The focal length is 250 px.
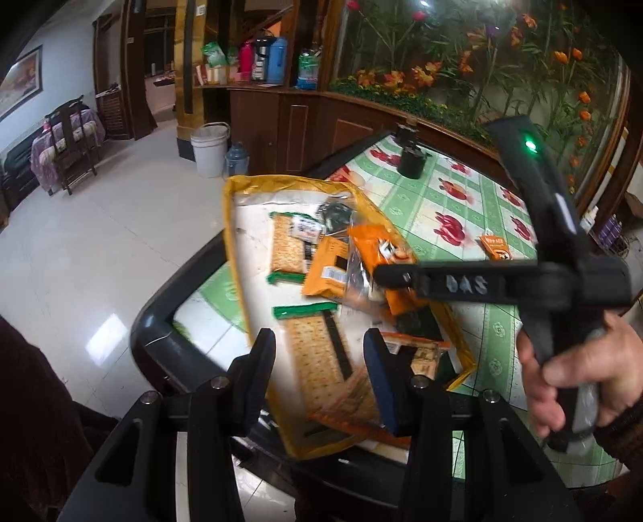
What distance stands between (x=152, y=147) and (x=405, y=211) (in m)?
3.087

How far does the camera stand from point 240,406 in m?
0.070

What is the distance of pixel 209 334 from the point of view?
20.6cm

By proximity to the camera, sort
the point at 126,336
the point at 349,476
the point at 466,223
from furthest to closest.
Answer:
the point at 126,336, the point at 466,223, the point at 349,476

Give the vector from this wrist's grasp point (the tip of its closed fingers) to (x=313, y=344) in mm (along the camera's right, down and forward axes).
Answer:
(-5, 24, 59)

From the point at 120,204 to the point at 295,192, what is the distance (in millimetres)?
1985

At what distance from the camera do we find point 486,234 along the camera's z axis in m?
0.394

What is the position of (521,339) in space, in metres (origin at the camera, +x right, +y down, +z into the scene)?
(0.120, 0.042, 0.106)

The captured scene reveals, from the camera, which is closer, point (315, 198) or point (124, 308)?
point (315, 198)

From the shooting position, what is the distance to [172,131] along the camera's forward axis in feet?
8.234

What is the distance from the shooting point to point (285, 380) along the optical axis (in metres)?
0.171

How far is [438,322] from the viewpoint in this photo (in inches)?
9.24

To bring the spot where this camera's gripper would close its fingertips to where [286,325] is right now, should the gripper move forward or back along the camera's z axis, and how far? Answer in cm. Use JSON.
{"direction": "forward", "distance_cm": 6.7}

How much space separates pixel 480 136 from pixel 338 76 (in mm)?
918

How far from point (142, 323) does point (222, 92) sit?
2.100 metres

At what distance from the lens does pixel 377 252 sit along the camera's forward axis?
0.637 ft

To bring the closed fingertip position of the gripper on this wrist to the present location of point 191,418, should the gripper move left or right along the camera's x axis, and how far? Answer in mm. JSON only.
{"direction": "left", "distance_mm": 38}

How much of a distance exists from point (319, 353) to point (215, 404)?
0.128 m

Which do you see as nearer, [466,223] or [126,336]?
[466,223]

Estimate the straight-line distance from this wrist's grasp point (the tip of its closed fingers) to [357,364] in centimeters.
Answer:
7.4

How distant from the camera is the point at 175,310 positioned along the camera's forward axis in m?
0.205

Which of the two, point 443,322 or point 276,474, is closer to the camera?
point 276,474

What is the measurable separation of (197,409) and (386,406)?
64 millimetres

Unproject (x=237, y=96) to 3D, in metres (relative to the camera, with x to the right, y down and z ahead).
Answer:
(-0.544, -1.149, 1.280)

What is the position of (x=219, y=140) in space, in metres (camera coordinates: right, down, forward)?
(-0.746, -0.962, 1.543)

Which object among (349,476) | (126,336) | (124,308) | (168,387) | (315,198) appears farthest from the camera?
(124,308)

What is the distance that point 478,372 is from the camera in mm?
215
